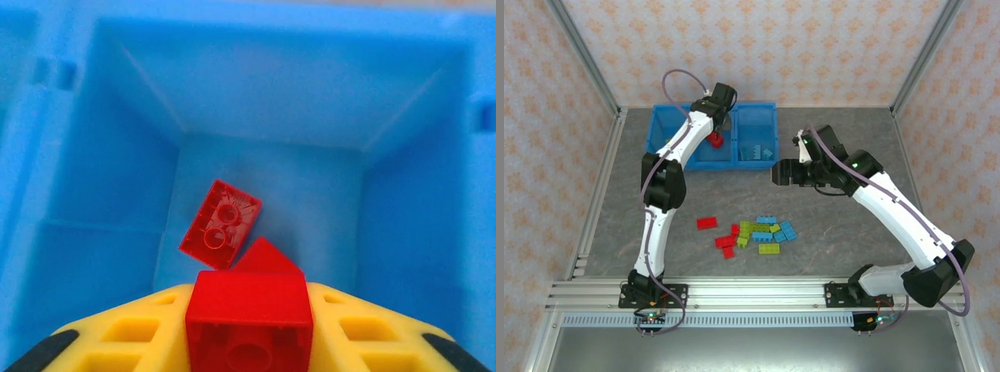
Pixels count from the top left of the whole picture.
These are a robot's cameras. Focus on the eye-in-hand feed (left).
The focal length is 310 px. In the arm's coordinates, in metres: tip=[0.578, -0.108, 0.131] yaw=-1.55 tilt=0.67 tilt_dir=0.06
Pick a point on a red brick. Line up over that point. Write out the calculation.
Red brick: at (249, 306)
Where the gripper would land: (248, 299)
Offset right in the picture: about 0.001 m
Offset up in the picture: about 0.001 m
Picture right, in the arm's axes = (cos(yaw), sin(yaw)) = (cos(-1.55), sin(-1.55)) = (0.021, -1.000)
Picture up, in the arm's axes = (-sin(yaw), cos(yaw)) = (1.000, 0.021)
Move = offset right * picture right + offset up * picture up = 0.001 * (0.021, -1.000) + 0.001 * (1.000, 0.021) = (0.001, -0.001) m
Target = tip + move = (0.578, -0.108) + (0.001, -0.001) = (0.579, -0.109) m
Length of the move = sqrt(0.001^2 + (-0.001)^2) = 0.001 m
Lined up already (within 0.02 m)? 0.001 < 0.02, so yes
